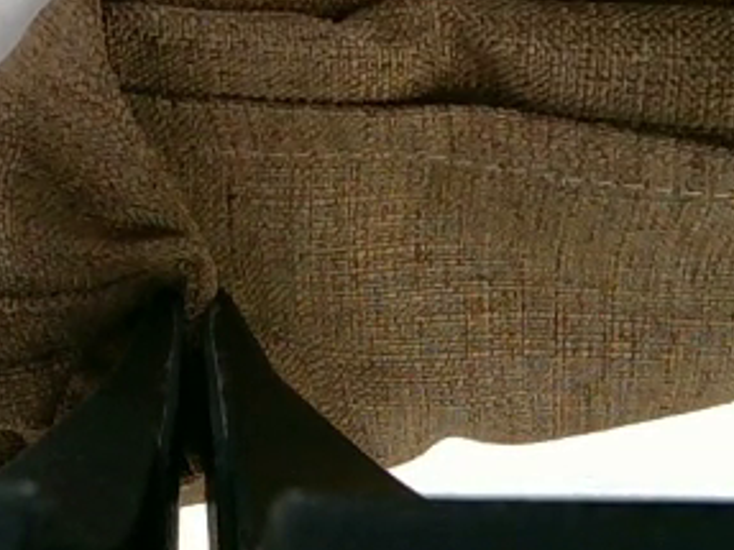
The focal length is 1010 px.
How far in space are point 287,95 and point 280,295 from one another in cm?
3.0

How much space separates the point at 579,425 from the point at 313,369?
0.040 m

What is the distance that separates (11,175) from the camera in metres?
0.118

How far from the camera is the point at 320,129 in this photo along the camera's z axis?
12.9 cm

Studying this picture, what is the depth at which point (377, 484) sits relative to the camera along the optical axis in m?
0.084

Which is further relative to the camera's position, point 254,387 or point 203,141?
point 203,141

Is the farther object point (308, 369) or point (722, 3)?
point (308, 369)

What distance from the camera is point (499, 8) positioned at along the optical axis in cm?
12.6

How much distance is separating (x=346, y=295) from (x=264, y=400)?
1.68 inches

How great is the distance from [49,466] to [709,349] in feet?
0.325

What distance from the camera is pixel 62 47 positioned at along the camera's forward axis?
0.116m

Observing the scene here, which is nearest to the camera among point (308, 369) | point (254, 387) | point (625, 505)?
point (625, 505)

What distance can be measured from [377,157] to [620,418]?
56 mm

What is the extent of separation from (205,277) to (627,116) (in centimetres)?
5.7

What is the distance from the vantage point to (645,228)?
5.38 inches

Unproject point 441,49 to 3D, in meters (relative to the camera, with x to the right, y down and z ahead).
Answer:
(0.009, -0.028, 0.126)

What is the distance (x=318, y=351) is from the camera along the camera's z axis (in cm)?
14.9

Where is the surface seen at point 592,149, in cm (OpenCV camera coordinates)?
(2.7, -1.6, 12.9)

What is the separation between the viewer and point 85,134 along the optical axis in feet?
0.388

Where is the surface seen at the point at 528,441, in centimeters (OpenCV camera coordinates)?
(2.4, 2.5, 15.9)

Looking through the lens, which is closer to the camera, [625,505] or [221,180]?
[625,505]

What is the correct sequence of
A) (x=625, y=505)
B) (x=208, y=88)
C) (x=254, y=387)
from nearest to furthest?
(x=625, y=505) < (x=254, y=387) < (x=208, y=88)

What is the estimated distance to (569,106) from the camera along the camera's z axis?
129 mm
